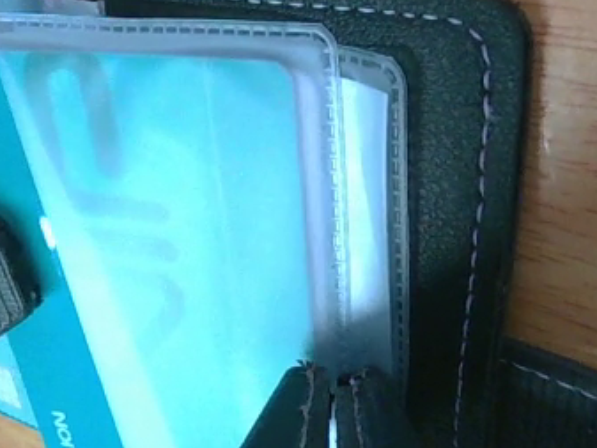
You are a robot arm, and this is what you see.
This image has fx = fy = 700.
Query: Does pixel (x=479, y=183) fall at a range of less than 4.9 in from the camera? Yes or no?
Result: Yes
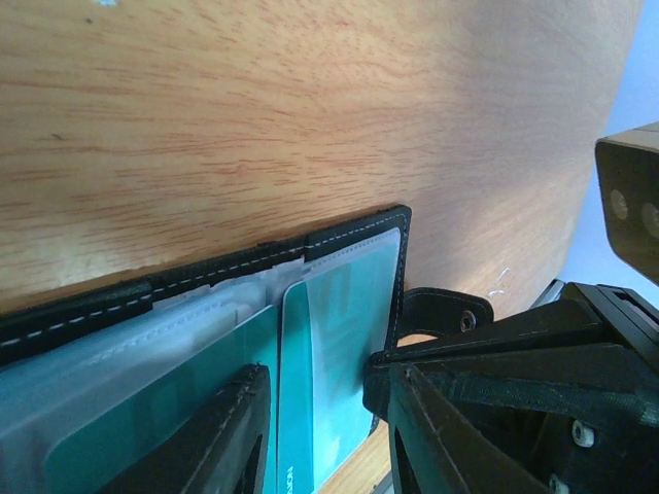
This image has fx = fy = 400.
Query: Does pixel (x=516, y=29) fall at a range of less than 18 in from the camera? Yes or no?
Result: Yes
